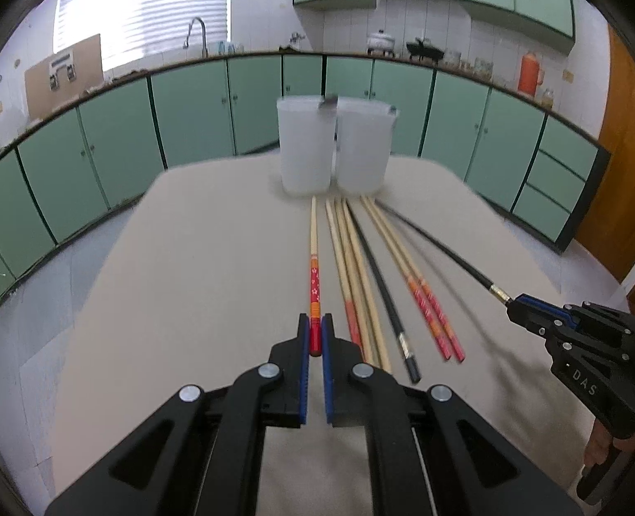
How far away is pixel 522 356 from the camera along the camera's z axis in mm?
162

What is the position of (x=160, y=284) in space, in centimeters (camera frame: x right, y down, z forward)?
(-15.3, 2.5, 21.3)

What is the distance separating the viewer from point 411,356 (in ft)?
0.55

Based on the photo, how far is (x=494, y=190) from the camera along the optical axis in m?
1.27

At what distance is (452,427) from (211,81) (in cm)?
167.4

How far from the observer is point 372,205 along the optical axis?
319 mm

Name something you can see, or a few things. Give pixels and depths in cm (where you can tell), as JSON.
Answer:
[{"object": "beige table", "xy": [190, 279], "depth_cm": 21.9}, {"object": "red flowered handle", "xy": [314, 254]}]

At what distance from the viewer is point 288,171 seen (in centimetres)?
31.1

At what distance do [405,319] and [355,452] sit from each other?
11.3 cm

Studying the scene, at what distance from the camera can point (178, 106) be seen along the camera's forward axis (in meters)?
1.10

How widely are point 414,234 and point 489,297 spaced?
11.2 centimetres

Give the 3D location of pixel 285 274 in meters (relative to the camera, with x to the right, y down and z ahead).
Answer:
(-0.029, 0.015, 0.228)

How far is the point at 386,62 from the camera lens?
4.262 feet

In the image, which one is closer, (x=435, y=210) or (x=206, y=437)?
(x=206, y=437)

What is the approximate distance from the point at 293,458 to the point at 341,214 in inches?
9.99

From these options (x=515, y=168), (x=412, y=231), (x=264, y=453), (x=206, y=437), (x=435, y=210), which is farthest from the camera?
(x=515, y=168)

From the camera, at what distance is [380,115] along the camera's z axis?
0.26m

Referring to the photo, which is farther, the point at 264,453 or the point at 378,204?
the point at 378,204
